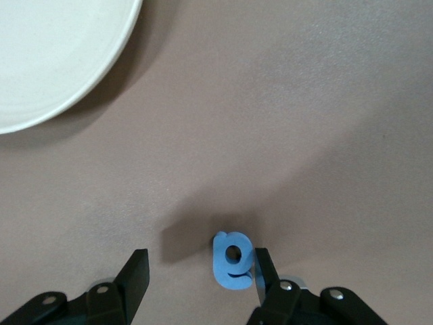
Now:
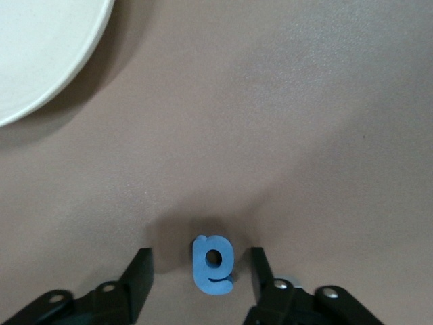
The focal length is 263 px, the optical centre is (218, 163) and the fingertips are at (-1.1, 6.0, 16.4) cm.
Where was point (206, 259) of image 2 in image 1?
[226, 255]
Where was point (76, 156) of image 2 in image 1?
[102, 153]
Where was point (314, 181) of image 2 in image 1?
[333, 180]
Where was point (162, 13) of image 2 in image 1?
[185, 16]
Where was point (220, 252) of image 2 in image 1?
[240, 248]
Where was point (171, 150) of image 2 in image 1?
[193, 149]
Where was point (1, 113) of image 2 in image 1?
[33, 113]
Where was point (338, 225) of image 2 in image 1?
[357, 224]
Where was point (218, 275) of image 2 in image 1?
[237, 271]
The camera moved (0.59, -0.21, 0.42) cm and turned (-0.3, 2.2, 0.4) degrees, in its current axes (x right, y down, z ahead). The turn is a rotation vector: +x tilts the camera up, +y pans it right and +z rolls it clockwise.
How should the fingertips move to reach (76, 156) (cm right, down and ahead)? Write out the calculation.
Match in image 1: (102, 153)
Lens distortion: small
Without the rotation = (102, 153) rotated by (0.3, -2.2, -0.4) degrees = (90, 152)
Disparity in x = 90 - 76 = 14 px
Pixels from centre = 90 - 218 = -128 px
Depth = (focal length * move right - pixels from centre * move ahead) / disparity = (263 * 0.59 - (-128) * 0.42) / 14 = (155.17 - (-53.76)) / 14 = 208.93 / 14 = 14.9 cm
Right of the camera = (x - centre x) * depth / focal length = (76 - 218) * 14.9 / 263 = -8.0 cm
Down from the camera = (y - centre y) * depth / focal length = (156 - 163) * 14.9 / 263 = -0.4 cm
From the fingertips = (right, down, depth) - fingertips = (-8.0, -0.4, 14.9) - (-1.1, 6.0, 16.4) = (-6.9, -6.4, -1.5) cm
Between the fingers? no
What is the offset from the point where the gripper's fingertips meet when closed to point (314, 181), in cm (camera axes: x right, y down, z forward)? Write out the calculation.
Match in image 1: (333, 180)
Lens distortion: small
Without the rotation = (333, 180) rotated by (0.3, -2.2, -0.4) degrees = (321, 178)
Disparity in x = 321 - 314 = 7 px, too small to triangulate
Depth by eye ≈ 15.0 cm
Right of the camera = (x - centre x) * depth / focal length = (314 - 218) * 15.0 / 263 = 5.5 cm
Down from the camera = (y - centre y) * depth / focal length = (181 - 163) * 15.0 / 263 = 1.0 cm
From the fingertips = (right, down, depth) - fingertips = (5.5, 1.0, 15.0) - (-1.1, 6.0, 16.4) = (6.6, -5.0, -1.4) cm
Between the fingers? no
